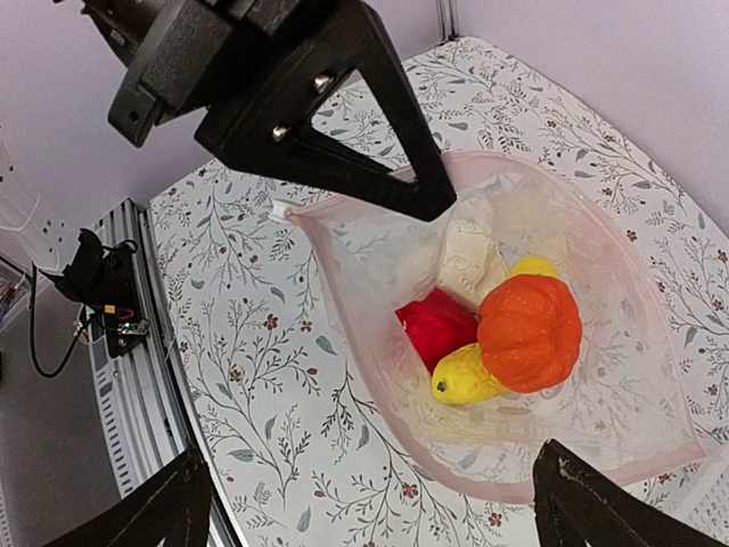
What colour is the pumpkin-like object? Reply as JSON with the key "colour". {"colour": "orange"}
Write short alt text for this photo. Robot gripper over colourful toy-like items in a see-through holder on a floral-patterned surface.
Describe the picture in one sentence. A black gripper is above a translucent, pink-edged bag or container holding several colourful objects, on a surface with a floral pattern.
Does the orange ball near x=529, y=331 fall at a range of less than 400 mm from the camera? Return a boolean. true
